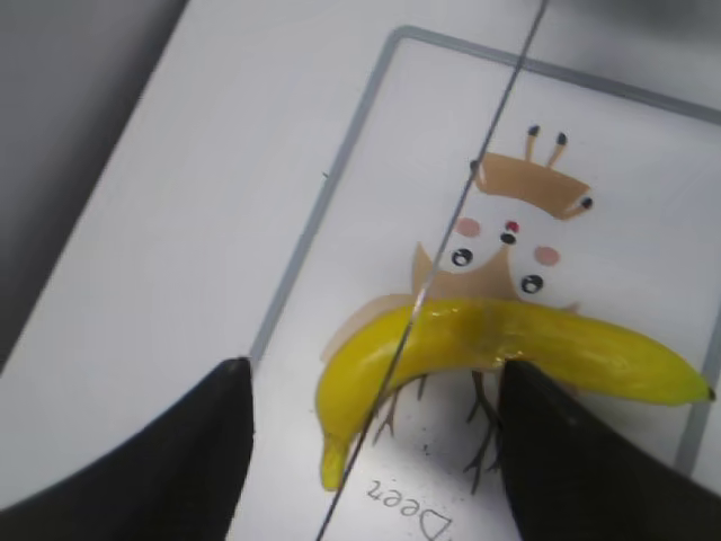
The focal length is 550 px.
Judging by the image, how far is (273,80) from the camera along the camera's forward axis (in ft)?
1.124

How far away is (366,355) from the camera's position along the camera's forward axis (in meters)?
0.268

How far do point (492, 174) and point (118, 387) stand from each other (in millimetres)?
247

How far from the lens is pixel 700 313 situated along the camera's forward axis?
0.272m

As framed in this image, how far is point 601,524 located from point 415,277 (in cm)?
23.0

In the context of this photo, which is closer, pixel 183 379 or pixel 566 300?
pixel 566 300

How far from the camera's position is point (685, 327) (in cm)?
27.2

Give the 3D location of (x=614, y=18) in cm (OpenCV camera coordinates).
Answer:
(13.9, -13.1, 30.9)

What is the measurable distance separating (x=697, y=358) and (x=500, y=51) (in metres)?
0.192

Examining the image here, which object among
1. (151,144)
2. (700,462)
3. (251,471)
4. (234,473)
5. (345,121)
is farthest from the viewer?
(151,144)

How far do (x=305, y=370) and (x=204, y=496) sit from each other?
214mm

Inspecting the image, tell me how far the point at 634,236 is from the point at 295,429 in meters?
0.204

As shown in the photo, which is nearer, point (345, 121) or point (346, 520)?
point (346, 520)

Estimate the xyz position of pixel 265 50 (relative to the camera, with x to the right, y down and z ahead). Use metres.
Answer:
(-0.061, -0.128, 0.348)

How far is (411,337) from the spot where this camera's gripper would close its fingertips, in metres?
0.148

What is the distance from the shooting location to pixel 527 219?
0.296 meters

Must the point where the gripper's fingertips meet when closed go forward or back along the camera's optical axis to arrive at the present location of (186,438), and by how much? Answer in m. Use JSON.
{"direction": "back", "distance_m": 0.036}

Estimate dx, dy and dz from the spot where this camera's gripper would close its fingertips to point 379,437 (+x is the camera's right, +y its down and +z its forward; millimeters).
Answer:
(6, 63, 170)

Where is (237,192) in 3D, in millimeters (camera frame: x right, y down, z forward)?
(-76, -38, 334)

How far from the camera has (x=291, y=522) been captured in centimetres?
29.1

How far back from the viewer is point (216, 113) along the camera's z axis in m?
0.346

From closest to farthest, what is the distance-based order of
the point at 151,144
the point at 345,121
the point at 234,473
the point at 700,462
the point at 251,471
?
the point at 234,473
the point at 700,462
the point at 251,471
the point at 345,121
the point at 151,144

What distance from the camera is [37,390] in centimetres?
33.6

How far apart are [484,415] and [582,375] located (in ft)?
0.182

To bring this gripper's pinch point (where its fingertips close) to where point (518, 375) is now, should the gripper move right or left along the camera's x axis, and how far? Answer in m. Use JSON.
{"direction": "right", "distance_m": 0.028}

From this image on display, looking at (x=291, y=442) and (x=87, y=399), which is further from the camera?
(x=87, y=399)

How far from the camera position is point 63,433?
32.8 cm
